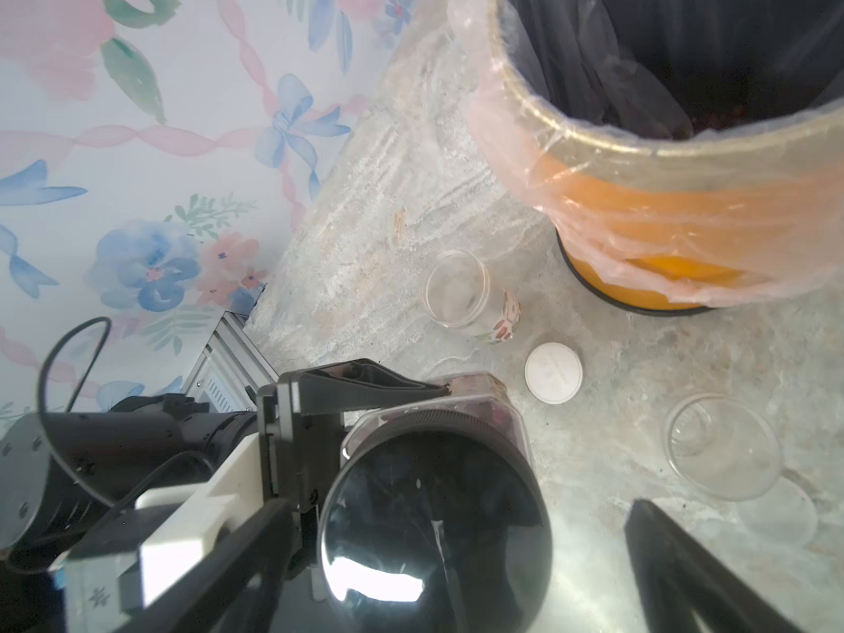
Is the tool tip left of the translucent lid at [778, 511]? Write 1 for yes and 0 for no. 1
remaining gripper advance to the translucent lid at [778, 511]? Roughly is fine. About 0.14 metres
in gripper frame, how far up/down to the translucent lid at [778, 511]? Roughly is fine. Down: 0.19 metres
